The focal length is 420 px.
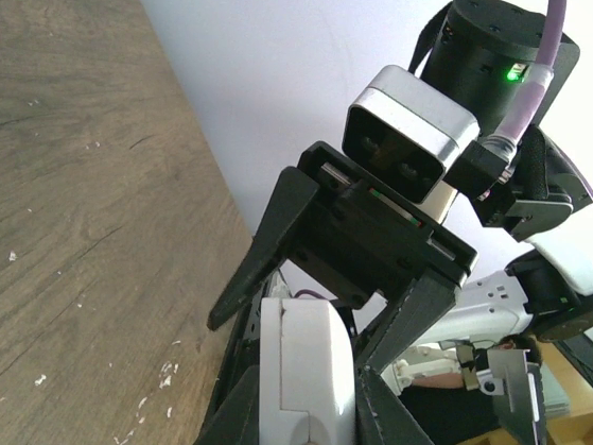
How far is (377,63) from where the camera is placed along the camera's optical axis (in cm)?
66.4

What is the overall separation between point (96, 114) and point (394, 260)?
33.2cm

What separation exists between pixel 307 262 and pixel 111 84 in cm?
33.8

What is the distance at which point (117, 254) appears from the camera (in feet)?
1.174

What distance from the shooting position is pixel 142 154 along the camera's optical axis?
45.8cm

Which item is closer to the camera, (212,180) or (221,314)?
(221,314)

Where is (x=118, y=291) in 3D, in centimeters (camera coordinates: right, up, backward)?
(-14.7, -5.7, -34.3)

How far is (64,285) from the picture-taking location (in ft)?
0.955

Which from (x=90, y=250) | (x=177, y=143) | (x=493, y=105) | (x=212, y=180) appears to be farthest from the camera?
(x=212, y=180)

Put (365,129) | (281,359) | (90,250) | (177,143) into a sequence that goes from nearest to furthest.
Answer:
(281,359) → (365,129) → (90,250) → (177,143)

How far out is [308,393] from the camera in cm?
6.4

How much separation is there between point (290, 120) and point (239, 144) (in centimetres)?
9.6

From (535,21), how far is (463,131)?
10.7 centimetres

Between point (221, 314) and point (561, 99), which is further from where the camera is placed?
point (561, 99)

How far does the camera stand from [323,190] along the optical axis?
0.680 feet

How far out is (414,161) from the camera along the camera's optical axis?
0.521 feet

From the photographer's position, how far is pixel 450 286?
0.183 metres

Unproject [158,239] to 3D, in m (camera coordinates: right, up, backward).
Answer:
(-0.142, -0.018, -0.431)

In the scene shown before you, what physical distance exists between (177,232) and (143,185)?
0.067 m

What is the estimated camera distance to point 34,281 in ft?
0.879

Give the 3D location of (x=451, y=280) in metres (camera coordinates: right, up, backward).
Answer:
(0.070, -0.027, -0.186)

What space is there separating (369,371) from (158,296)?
344 millimetres
